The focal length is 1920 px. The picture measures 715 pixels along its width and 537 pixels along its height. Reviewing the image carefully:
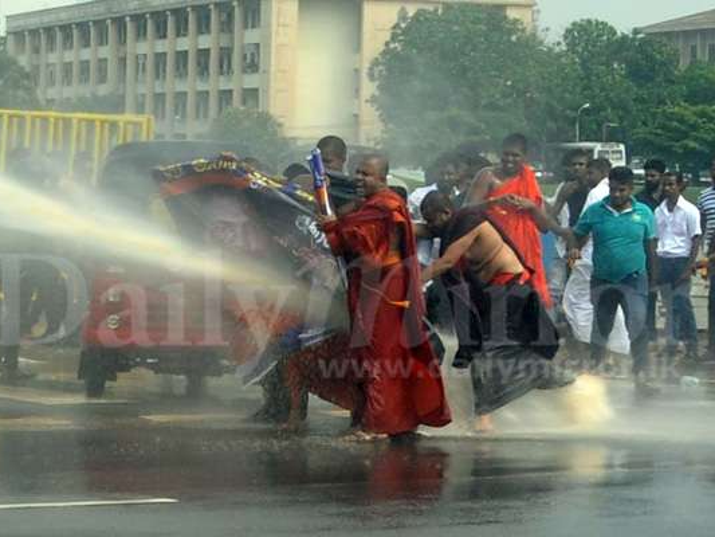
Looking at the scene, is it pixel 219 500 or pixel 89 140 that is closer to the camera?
pixel 219 500

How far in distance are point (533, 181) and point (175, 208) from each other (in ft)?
9.54

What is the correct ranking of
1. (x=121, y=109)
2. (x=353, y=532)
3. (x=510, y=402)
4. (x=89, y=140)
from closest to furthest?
(x=353, y=532), (x=510, y=402), (x=89, y=140), (x=121, y=109)

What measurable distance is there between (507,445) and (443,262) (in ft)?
4.17

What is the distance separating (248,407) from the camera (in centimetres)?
1393

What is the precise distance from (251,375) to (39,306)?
3858mm

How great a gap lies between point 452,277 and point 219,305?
1.79 meters

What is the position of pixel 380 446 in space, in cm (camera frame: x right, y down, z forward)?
(14, 109, 1177)

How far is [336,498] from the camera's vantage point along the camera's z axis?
30.8 ft

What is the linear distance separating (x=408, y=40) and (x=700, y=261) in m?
49.2

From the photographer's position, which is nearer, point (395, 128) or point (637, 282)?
point (637, 282)

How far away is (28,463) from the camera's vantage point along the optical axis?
34.1ft

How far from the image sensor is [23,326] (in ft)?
53.6

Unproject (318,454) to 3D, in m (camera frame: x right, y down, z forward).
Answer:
(-0.23, 1.09, 11.26)

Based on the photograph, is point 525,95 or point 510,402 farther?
point 525,95

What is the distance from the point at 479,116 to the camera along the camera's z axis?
70399 mm

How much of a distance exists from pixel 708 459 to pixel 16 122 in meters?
10.2

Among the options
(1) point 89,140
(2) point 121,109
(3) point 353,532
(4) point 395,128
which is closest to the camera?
(3) point 353,532

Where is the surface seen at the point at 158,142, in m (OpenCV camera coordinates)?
(-1.76, -1.11, 17.01)

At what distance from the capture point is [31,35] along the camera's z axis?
4331cm

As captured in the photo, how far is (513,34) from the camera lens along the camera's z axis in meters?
69.2

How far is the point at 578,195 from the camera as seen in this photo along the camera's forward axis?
16792 millimetres

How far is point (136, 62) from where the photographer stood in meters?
48.1
